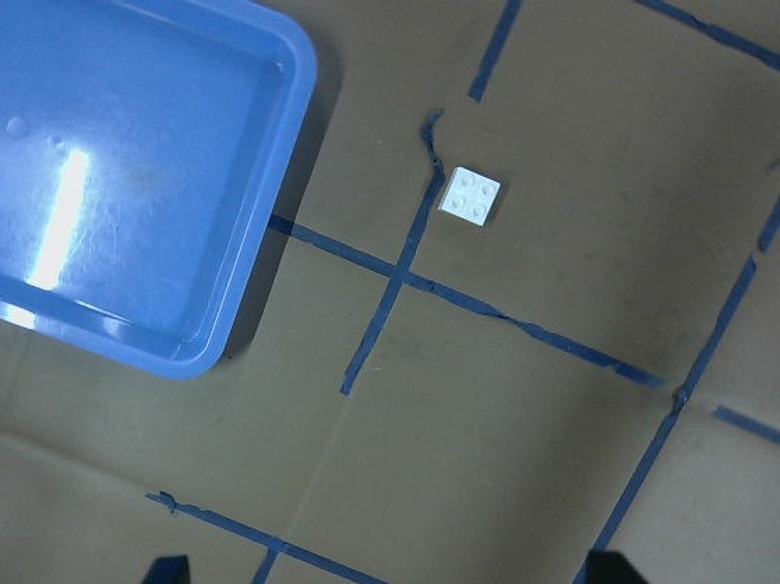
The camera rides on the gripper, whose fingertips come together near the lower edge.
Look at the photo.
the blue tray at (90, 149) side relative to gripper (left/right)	left
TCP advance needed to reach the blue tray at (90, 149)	32.8 centimeters
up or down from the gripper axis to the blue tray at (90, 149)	up
